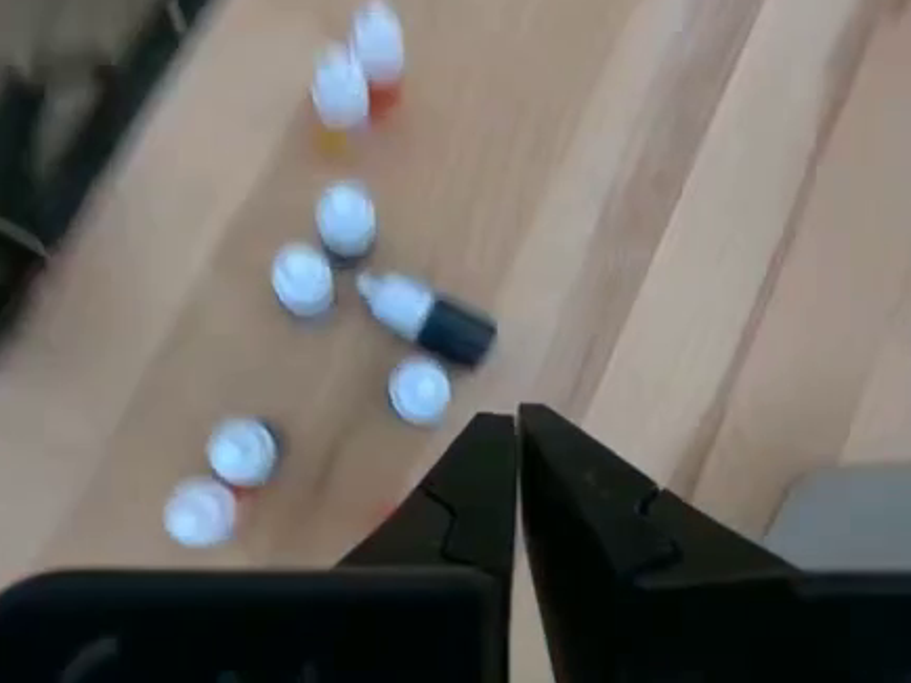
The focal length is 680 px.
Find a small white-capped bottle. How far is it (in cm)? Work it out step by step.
Position in the image: (336, 80)
Edge pixels: (311, 98), (368, 98)
Apparent size = 368 - 311 = 57 px
Physical size: about 1.7 cm
Distance = focal length * physical size / apparent size = 680 * 1.7 / 57 = 20.3 cm
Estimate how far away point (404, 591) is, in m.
0.035
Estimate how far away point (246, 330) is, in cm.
22.8
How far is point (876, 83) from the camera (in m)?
0.274
